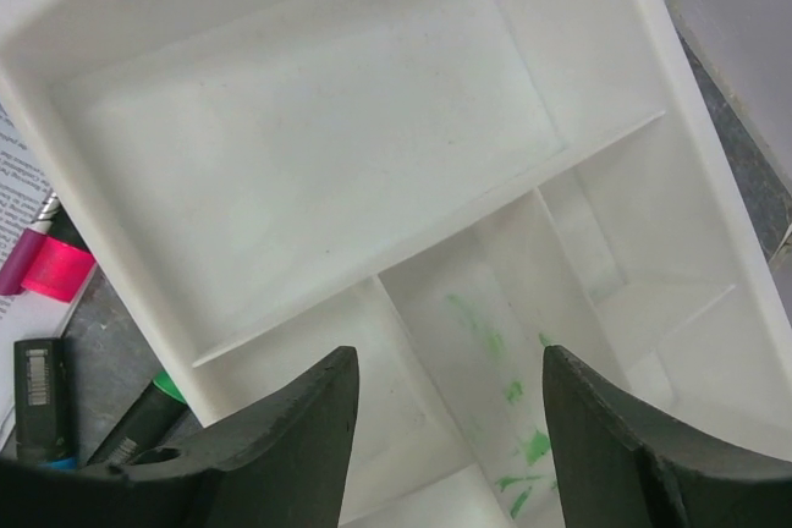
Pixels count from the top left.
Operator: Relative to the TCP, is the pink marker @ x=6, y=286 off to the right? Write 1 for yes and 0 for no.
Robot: 0
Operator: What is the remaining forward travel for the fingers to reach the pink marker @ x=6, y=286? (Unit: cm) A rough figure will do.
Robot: about 11 centimeters
